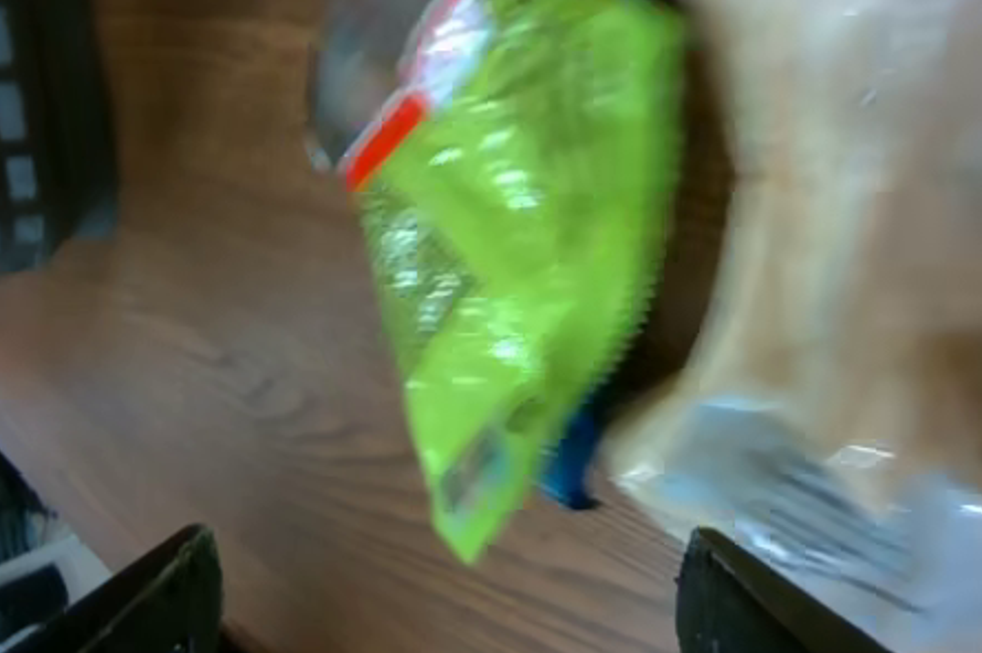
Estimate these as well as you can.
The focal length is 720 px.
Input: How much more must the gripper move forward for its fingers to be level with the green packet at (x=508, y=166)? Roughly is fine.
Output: 3 in
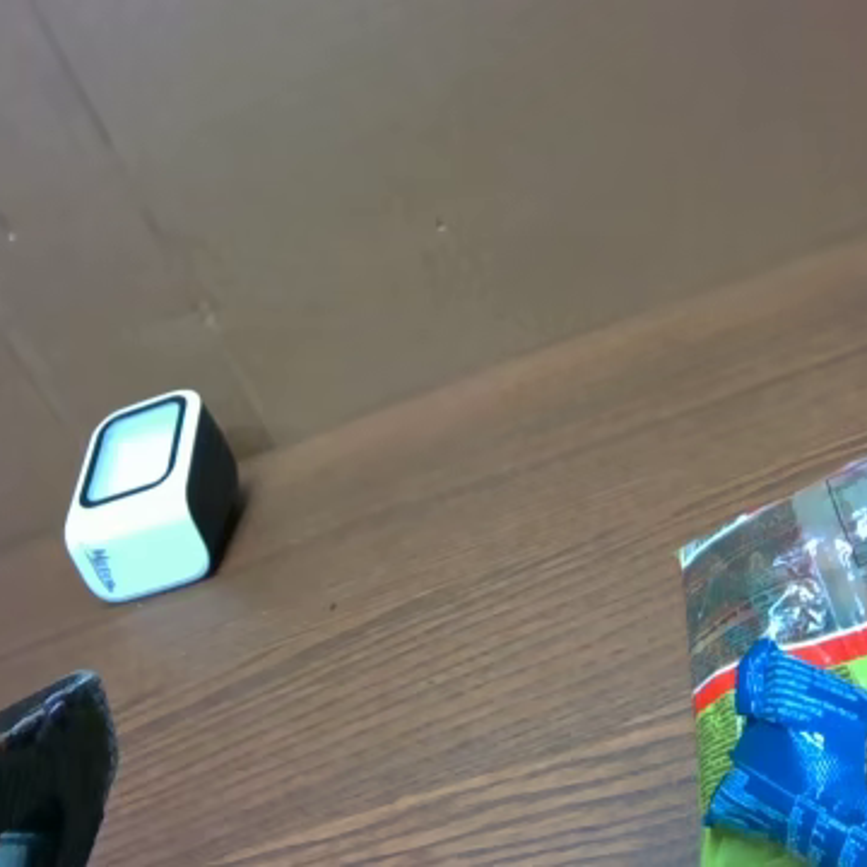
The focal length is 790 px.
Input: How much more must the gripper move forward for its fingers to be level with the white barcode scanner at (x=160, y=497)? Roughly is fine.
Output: 14 in
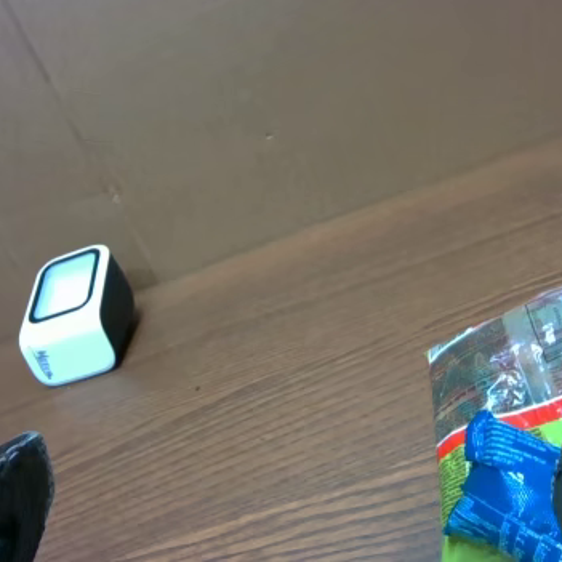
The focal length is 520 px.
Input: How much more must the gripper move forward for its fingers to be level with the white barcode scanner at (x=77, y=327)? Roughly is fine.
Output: 14 in
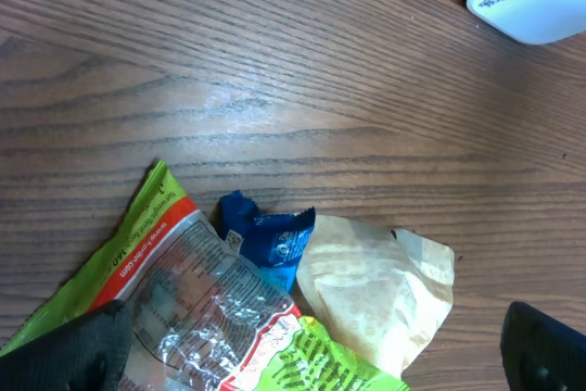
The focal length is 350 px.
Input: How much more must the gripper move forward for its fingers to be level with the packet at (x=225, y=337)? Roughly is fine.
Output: 2 in
